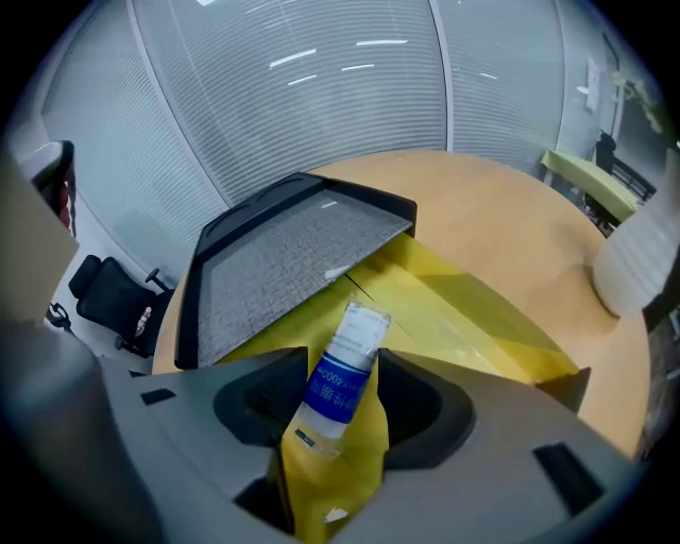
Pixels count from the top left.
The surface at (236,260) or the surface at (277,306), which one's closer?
The nearer one is the surface at (277,306).
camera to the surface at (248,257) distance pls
Approximately 15.0cm.
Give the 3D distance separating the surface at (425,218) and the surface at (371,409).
Around 23.8cm, point to point.
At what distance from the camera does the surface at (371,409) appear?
It's 9.4cm away.
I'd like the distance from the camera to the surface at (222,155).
It's roughly 50.2cm from the lens.
